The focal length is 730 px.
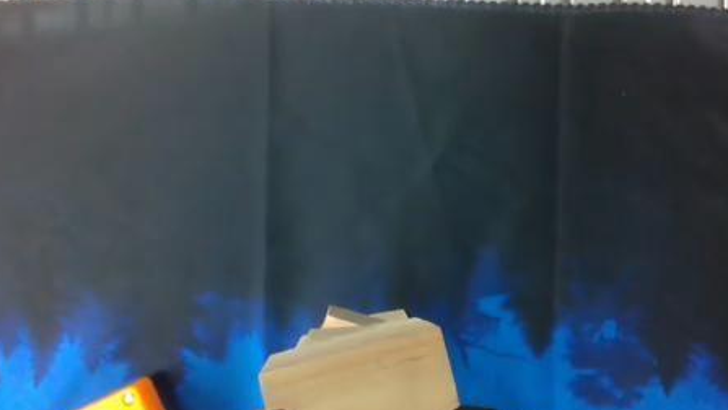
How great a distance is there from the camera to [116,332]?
0.541 meters

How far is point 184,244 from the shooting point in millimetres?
544

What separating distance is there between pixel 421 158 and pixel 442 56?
0.079 meters

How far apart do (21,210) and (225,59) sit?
18.4cm

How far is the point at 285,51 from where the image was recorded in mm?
550

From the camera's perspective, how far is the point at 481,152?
548 millimetres

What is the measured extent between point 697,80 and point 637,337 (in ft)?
0.650

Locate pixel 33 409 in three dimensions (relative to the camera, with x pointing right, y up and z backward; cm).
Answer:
(-23.8, -14.7, -53.8)

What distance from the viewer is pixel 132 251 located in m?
0.544

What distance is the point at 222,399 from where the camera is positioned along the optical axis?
21.25 inches

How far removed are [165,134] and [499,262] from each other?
265mm

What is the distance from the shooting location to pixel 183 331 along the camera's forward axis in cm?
54.2

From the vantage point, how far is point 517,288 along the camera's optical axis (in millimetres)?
543

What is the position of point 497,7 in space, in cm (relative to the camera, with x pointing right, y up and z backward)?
(10.0, 14.9, -55.3)

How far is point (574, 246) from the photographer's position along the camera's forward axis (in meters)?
0.545

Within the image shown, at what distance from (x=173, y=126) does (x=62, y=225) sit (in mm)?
108

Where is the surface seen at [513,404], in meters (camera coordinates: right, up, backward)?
(0.111, -0.147, -0.539)

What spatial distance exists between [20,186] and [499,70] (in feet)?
1.187
